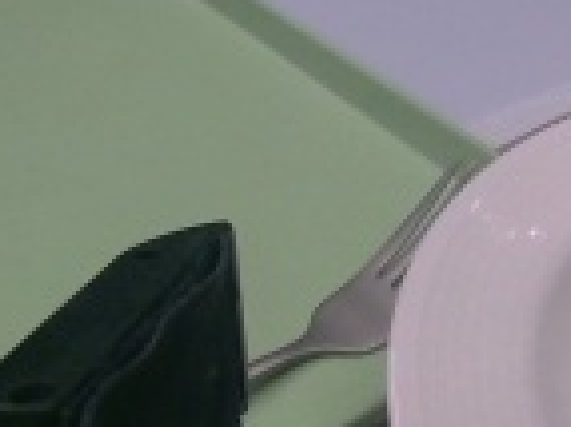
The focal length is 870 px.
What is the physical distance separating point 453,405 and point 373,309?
67mm

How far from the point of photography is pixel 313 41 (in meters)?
0.33

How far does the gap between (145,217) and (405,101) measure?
0.297 ft

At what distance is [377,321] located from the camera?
229 millimetres

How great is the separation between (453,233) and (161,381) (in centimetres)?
13.7

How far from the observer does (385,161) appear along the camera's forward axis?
28.7cm

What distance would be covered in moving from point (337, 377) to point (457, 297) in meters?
0.04

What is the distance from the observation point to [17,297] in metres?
0.26

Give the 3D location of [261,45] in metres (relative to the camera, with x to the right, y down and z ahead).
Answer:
(-0.008, -0.067, 0.358)

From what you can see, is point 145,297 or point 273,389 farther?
point 273,389

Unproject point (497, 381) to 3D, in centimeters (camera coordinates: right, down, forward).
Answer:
(4.3, 3.5, 17.4)

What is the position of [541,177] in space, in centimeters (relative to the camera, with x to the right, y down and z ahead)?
(6.6, -0.9, 22.0)

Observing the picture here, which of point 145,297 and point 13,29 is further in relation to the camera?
point 13,29

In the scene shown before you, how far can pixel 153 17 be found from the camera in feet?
1.27

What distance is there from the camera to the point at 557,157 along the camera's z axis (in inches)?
8.84

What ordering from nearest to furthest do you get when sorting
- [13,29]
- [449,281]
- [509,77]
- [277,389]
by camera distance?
[449,281] < [277,389] < [509,77] < [13,29]

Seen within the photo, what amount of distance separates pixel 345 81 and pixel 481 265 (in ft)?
0.45

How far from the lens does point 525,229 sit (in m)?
0.21

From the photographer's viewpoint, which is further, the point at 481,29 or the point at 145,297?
the point at 481,29

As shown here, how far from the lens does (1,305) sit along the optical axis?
0.26 m

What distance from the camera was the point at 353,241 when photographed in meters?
0.26

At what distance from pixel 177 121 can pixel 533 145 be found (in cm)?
13.9

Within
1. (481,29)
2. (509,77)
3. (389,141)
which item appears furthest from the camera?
(481,29)
